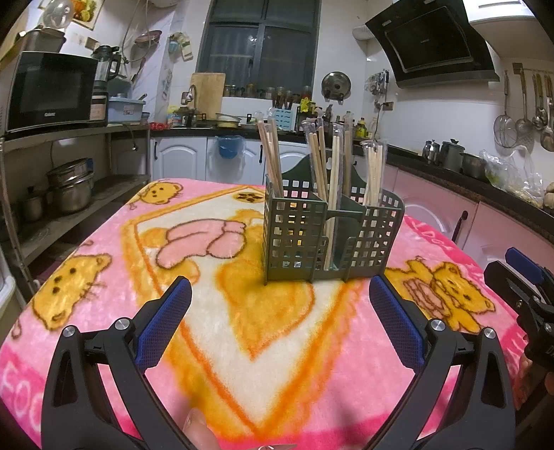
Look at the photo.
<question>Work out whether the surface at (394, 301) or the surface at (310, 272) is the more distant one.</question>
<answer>Of the surface at (394, 301) and the surface at (310, 272), the one with the larger depth is the surface at (310, 272).</answer>
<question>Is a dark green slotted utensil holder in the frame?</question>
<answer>yes</answer>
